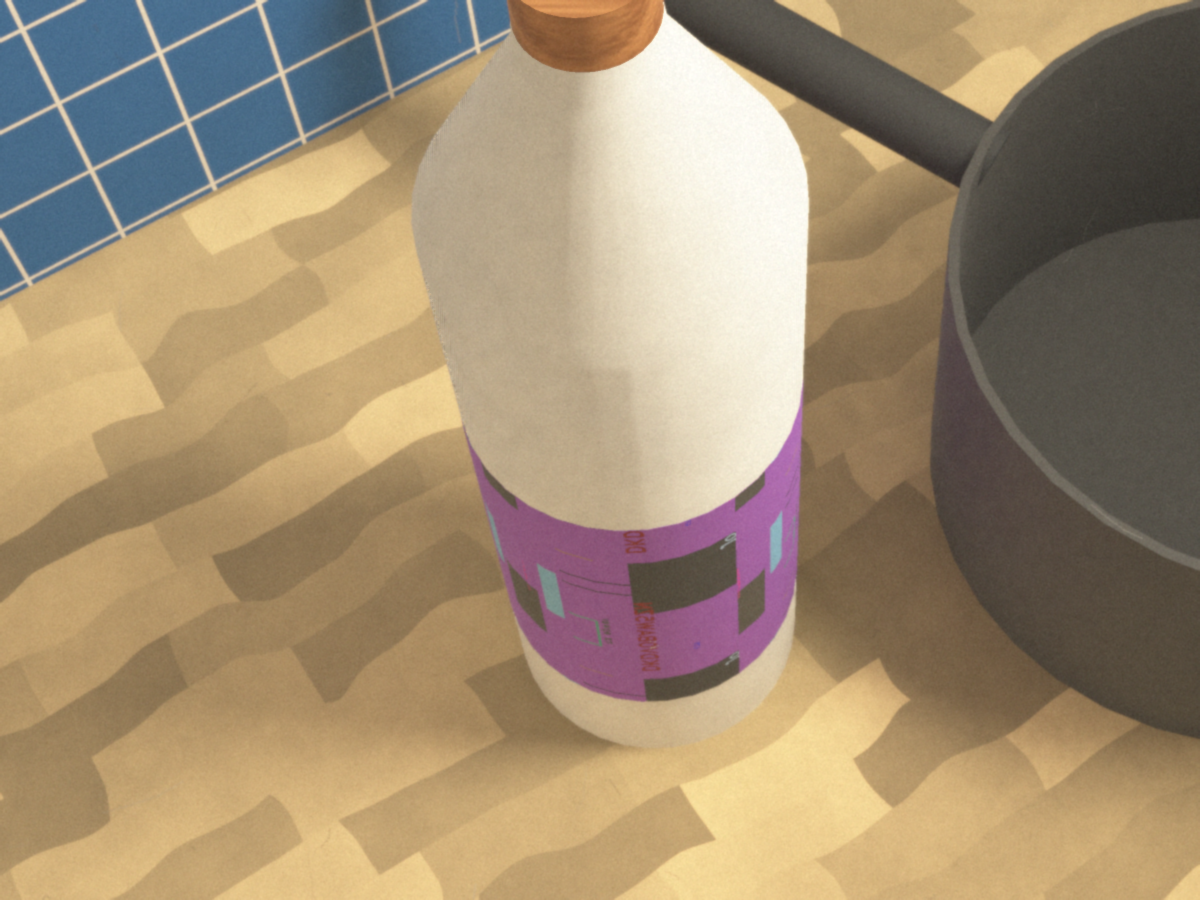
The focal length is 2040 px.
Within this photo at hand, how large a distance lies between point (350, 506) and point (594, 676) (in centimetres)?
13.2

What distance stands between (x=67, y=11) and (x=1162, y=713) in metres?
0.40

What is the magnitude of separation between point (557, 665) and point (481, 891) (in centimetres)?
7.6

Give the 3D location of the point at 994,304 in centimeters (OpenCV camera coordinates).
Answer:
(13.5, -5.0, 69.6)

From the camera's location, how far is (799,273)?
0.45 m

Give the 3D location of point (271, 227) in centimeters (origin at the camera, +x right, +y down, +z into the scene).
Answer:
(-11.9, -8.1, 73.8)

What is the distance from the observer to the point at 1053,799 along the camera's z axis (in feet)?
2.03

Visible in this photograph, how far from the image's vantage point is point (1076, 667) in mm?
619

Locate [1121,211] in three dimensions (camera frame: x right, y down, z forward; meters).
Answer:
(0.178, -0.081, 0.697)

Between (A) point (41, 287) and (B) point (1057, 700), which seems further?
(A) point (41, 287)

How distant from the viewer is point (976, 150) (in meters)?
0.59

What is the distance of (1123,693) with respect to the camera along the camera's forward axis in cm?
61.4

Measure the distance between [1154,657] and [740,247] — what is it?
0.23 metres

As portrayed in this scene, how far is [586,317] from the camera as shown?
42.3 cm

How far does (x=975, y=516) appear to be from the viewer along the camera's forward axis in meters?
0.61

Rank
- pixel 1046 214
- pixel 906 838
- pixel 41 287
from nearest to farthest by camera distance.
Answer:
pixel 906 838 → pixel 1046 214 → pixel 41 287

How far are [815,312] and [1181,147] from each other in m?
0.13

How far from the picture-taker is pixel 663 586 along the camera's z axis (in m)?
0.53

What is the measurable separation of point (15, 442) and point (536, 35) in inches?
14.93

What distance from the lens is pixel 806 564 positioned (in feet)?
2.17

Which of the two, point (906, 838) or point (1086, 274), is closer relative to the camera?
point (906, 838)

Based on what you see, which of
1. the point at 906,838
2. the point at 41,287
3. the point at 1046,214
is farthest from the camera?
the point at 41,287
